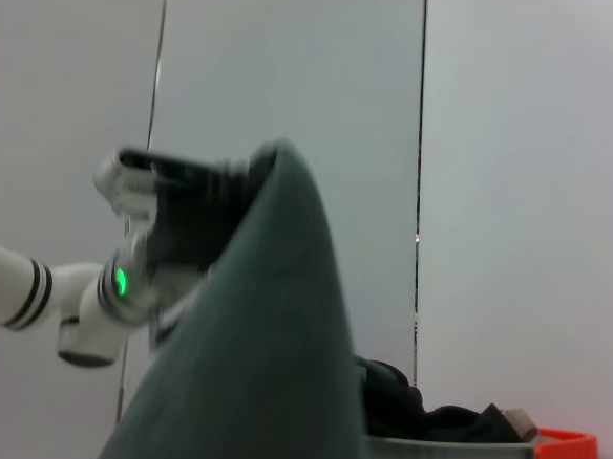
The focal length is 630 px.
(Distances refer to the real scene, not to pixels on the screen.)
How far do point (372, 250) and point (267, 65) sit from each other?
0.978 ft

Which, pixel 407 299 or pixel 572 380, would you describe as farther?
pixel 407 299

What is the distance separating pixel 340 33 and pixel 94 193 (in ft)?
1.424

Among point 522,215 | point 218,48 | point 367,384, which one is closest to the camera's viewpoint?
point 367,384

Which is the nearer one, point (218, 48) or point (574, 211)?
point (574, 211)

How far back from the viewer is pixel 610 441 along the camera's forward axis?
59.7 centimetres

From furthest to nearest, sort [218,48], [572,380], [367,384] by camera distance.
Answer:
1. [218,48]
2. [572,380]
3. [367,384]

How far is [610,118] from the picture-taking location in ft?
2.128

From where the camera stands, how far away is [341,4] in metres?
0.962

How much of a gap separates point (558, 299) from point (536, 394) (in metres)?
0.105

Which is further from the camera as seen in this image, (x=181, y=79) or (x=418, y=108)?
(x=418, y=108)

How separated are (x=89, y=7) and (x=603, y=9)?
602mm

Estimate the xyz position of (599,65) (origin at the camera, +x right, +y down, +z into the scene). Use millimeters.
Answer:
(309, -173, 672)

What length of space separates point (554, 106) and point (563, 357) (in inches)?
11.06

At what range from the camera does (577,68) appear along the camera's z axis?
0.700 metres

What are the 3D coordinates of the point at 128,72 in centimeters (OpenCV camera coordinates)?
(-22.5, -19.8, 80.9)

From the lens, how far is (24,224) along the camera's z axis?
734mm

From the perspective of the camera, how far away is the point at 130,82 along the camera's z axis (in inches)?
31.81

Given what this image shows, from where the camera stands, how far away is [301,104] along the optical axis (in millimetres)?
895

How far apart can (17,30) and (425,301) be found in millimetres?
623

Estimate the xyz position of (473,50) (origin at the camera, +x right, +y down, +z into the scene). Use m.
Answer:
(0.233, -0.249, 0.884)

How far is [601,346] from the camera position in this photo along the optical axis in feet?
2.032

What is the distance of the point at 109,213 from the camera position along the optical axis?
769 millimetres
